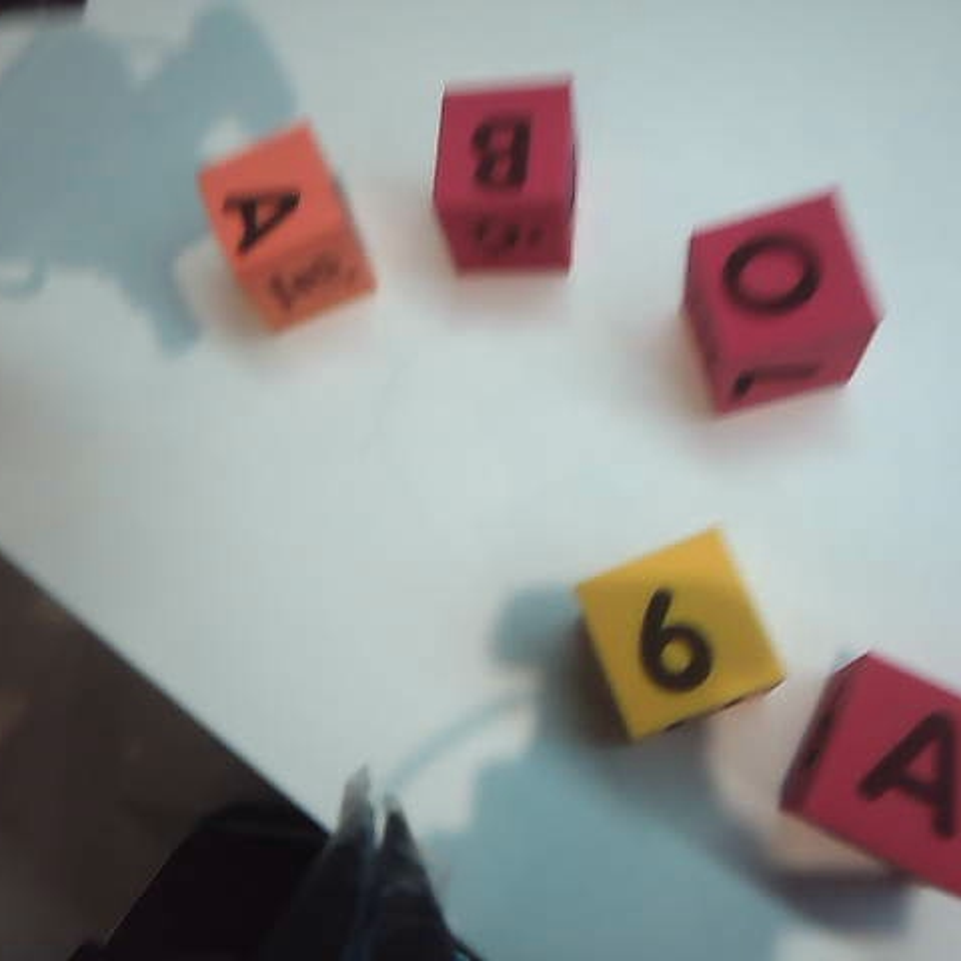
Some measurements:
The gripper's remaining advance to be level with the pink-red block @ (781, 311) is 9.0 in.
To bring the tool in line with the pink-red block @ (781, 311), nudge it right.
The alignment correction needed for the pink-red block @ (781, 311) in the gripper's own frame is 4.4 in to the right and 1.2 in down.
